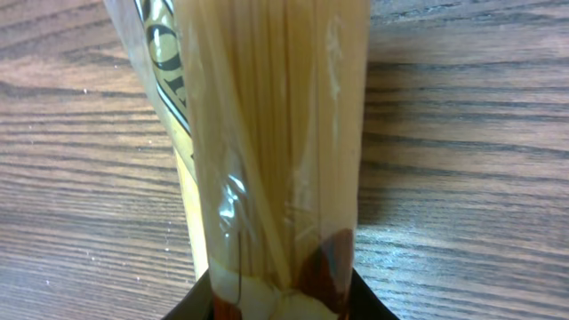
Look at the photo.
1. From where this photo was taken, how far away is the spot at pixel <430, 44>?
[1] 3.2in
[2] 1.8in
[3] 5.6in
1
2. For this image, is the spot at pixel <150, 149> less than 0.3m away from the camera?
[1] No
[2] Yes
2
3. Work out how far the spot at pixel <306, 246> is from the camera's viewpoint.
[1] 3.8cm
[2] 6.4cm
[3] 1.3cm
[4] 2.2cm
2
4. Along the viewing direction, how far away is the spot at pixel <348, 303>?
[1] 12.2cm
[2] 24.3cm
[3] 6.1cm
3
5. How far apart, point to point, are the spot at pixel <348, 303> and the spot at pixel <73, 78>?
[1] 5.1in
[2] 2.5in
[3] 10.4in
1
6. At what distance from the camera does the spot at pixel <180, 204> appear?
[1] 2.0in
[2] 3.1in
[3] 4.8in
3
